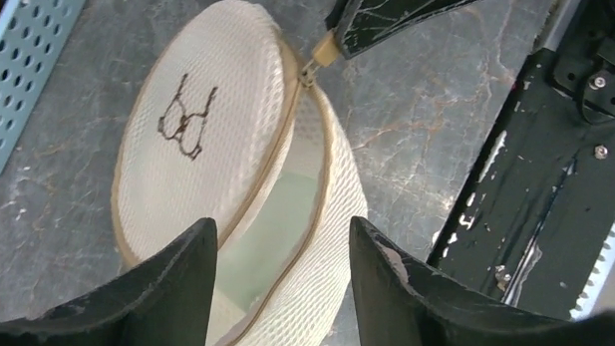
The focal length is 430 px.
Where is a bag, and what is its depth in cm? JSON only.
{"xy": [237, 157], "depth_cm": 18.9}
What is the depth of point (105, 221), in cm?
31.8
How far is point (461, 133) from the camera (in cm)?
34.0
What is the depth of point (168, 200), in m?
0.226
